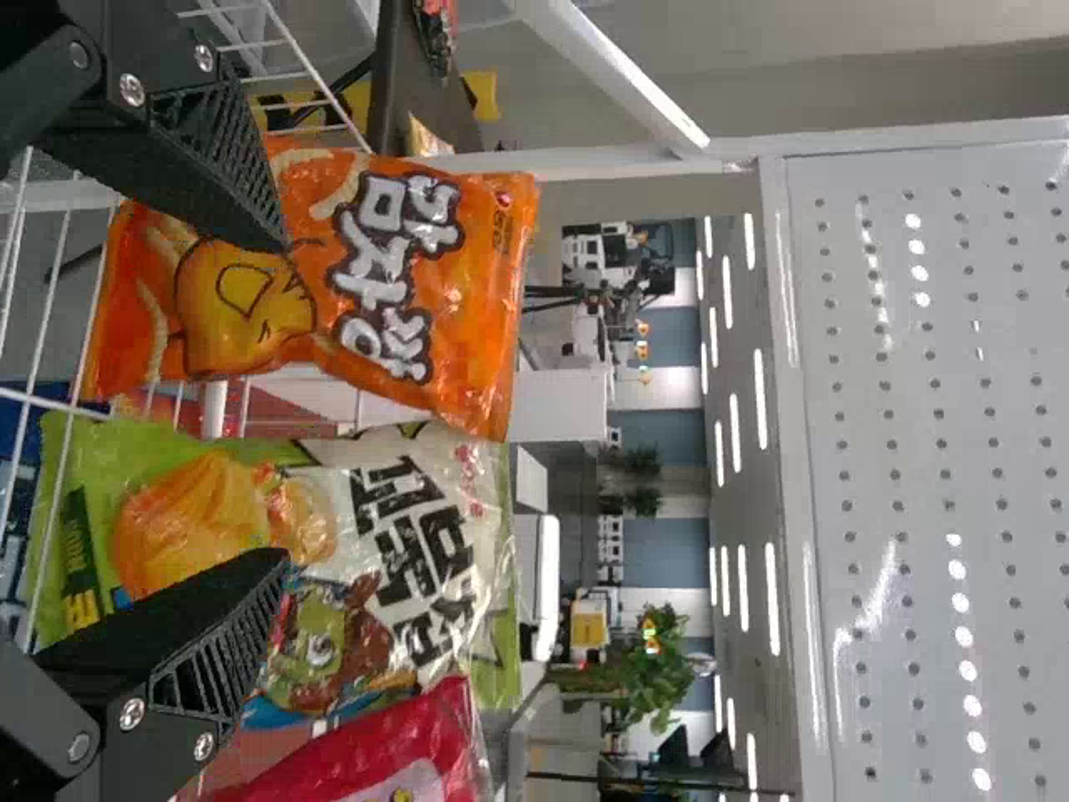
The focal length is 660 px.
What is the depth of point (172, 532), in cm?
30.1
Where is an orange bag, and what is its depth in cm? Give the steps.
Position in the image: (391, 293)
Edge pixels: (108, 262), (518, 302)
Size in the image = √((518 - 108)² + (302 - 262)²) = 412 px
Physical size ≈ 21.2 cm
Distance = focal length · physical size / size in the image = 660 · 21.2 / 412 = 34.0 cm
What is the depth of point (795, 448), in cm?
35.4
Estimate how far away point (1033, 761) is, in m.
0.309
